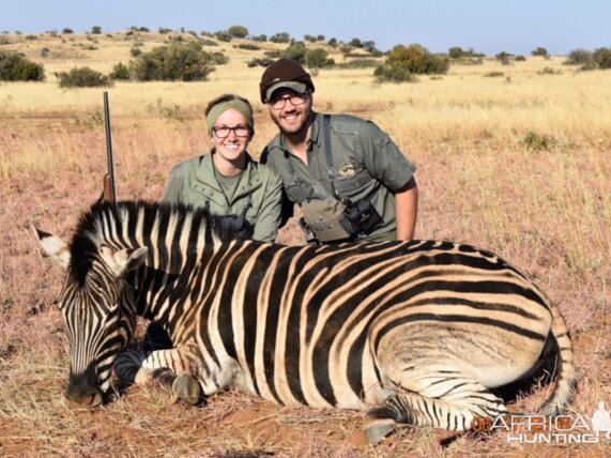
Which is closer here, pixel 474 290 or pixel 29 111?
pixel 474 290

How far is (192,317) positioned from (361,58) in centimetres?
7297

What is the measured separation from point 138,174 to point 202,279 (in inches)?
301

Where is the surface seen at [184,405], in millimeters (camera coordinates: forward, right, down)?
(3880, -676, 985)

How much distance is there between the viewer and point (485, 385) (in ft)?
11.0

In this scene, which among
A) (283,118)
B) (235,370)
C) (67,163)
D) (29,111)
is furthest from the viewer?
(29,111)

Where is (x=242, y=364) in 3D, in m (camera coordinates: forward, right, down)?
(3.85, -0.35, 0.75)

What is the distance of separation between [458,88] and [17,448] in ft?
88.9

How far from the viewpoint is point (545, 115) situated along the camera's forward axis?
15.7m

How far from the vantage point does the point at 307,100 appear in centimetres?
487

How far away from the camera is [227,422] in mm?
3743

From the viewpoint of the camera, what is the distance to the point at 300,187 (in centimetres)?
507

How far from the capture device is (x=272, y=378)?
12.3 ft

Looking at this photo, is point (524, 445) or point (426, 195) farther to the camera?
point (426, 195)

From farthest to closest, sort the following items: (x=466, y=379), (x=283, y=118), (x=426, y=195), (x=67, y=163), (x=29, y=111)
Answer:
(x=29, y=111), (x=67, y=163), (x=426, y=195), (x=283, y=118), (x=466, y=379)

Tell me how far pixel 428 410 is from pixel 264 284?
114 cm

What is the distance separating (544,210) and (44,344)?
583 centimetres

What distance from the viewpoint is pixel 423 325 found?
333cm

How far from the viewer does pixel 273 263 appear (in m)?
3.94

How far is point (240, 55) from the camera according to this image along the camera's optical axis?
78.1 meters

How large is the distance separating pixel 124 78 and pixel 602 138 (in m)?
34.3

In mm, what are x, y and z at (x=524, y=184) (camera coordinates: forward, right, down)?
(9489, 2971, -602)

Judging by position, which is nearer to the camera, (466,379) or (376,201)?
(466,379)
